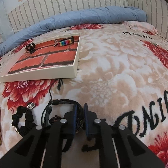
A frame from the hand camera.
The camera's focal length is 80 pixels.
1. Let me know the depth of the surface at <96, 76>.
~170mm
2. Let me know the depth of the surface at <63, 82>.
~175mm
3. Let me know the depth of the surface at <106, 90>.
~143mm
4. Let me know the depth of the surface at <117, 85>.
~145mm
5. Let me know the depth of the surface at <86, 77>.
~174mm
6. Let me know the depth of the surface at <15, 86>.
~181mm
